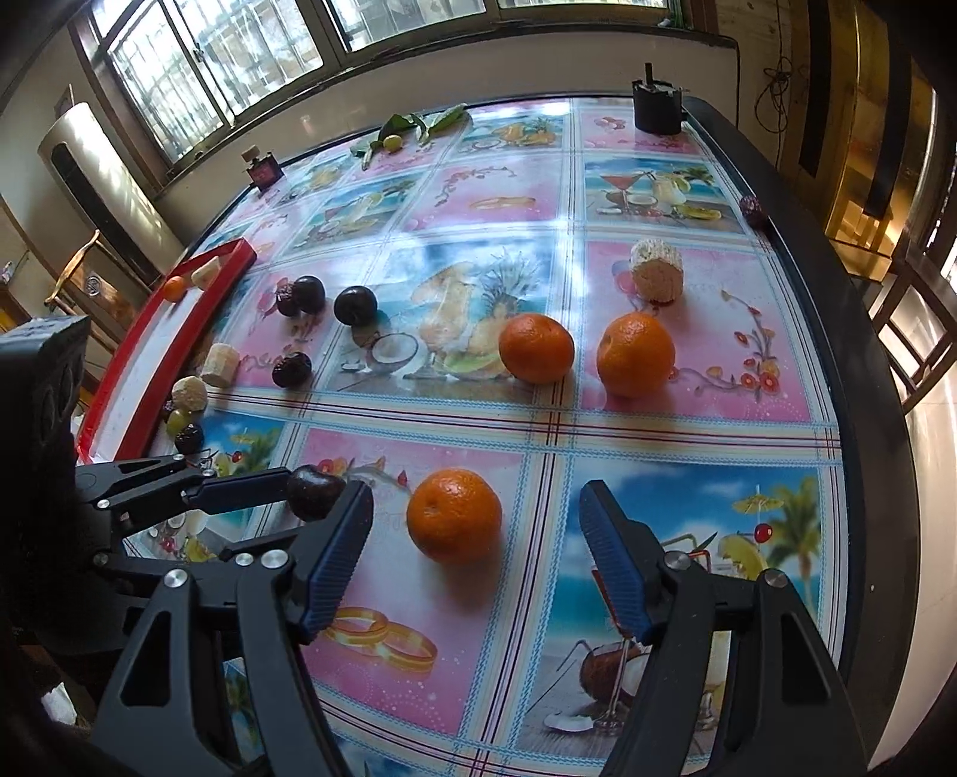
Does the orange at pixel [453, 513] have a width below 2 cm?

No

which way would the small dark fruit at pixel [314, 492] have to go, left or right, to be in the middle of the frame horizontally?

Right

